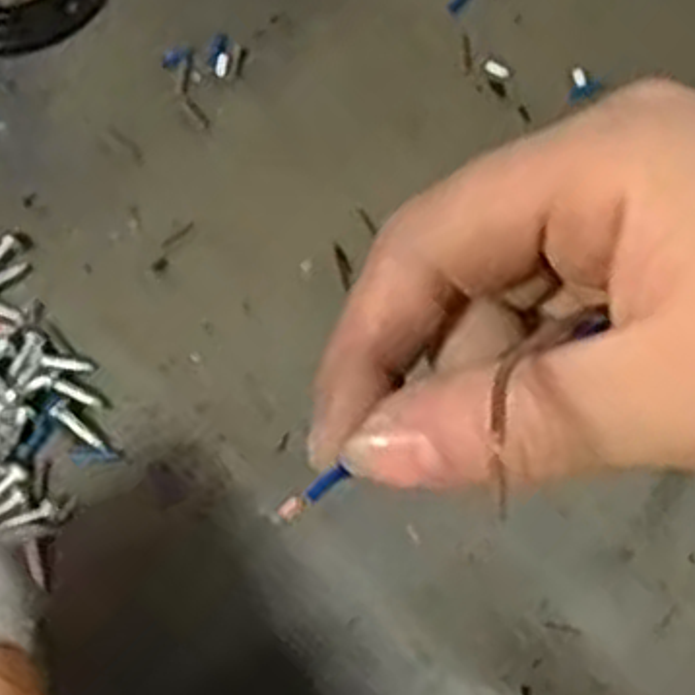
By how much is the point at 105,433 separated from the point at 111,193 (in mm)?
62

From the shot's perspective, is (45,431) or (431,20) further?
(431,20)

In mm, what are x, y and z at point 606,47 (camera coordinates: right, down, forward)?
(65, -75, 337)

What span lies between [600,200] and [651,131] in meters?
0.013

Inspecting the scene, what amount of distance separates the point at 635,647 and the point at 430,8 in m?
0.168

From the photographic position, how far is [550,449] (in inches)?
7.97

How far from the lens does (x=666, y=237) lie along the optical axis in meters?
0.198

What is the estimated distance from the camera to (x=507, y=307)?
22.8 centimetres

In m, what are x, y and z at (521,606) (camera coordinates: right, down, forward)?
(0.038, 0.057, 0.288)

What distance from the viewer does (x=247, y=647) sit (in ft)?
0.949

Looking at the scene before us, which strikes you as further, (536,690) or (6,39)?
(6,39)

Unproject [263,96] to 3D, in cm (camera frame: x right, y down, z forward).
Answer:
(-2.1, -6.2, 34.0)

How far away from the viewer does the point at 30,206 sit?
332 millimetres

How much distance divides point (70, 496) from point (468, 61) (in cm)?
14.4

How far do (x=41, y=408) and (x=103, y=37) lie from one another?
0.100 m

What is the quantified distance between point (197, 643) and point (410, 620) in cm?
4.7

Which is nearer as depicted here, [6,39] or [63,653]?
[63,653]

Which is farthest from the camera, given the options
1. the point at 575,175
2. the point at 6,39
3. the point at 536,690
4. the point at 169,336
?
the point at 6,39

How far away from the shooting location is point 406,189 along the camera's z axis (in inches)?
12.90

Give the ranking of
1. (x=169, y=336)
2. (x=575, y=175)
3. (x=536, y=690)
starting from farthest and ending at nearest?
(x=169, y=336) → (x=536, y=690) → (x=575, y=175)

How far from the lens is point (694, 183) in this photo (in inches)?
7.76

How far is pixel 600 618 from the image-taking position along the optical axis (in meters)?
0.286

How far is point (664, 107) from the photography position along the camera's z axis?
20.3cm
